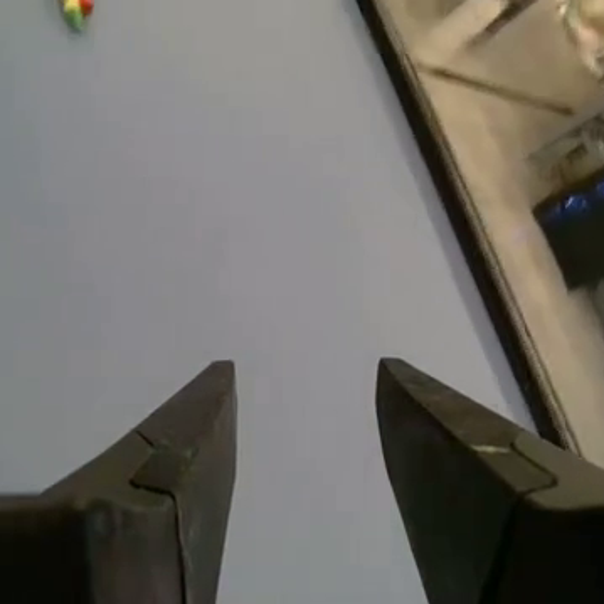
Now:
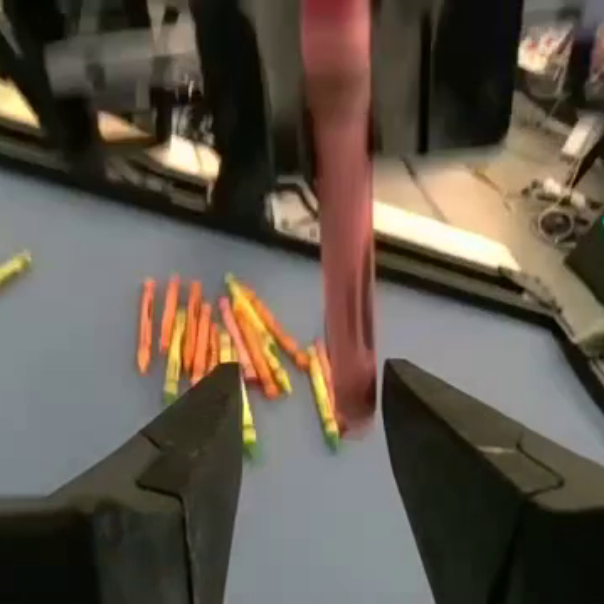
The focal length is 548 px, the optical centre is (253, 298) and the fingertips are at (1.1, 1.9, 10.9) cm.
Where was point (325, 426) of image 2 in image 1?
[64, 5]
